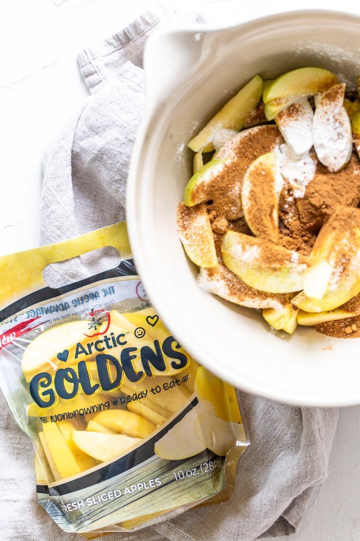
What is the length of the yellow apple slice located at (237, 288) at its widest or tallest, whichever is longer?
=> 7.0cm.
